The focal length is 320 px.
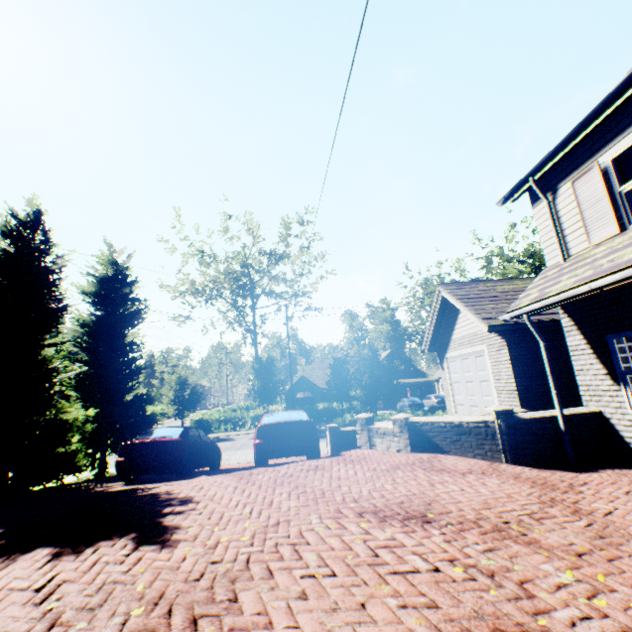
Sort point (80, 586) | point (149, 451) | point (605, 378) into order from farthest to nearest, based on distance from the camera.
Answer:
point (149, 451) > point (605, 378) > point (80, 586)

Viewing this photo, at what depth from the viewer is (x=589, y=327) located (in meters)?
7.17

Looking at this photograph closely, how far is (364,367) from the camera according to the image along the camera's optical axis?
68.3 feet

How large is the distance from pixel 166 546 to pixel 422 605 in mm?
3174

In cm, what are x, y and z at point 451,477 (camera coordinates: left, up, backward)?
(-251, -300, -587)

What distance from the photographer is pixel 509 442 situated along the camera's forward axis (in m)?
6.83

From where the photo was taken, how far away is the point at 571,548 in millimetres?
3487

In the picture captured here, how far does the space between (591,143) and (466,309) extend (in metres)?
5.58

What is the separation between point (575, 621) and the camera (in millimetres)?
2461

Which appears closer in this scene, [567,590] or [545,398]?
[567,590]

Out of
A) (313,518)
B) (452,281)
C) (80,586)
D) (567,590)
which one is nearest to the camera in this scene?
(567,590)

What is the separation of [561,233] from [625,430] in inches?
179

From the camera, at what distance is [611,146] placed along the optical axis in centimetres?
640

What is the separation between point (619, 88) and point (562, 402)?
8.14 metres

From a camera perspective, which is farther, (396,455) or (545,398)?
(545,398)

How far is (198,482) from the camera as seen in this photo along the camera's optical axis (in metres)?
7.32

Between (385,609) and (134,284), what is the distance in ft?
62.0

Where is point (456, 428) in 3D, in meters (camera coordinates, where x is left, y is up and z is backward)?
(-3.29, -2.63, -7.43)

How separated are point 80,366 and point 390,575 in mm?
17388

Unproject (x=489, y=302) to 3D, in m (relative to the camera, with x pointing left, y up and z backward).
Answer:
(-6.27, 0.49, -11.50)

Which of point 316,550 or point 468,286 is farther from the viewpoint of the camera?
point 468,286

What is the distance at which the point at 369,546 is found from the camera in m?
3.66

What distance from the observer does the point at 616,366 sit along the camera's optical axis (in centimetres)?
658
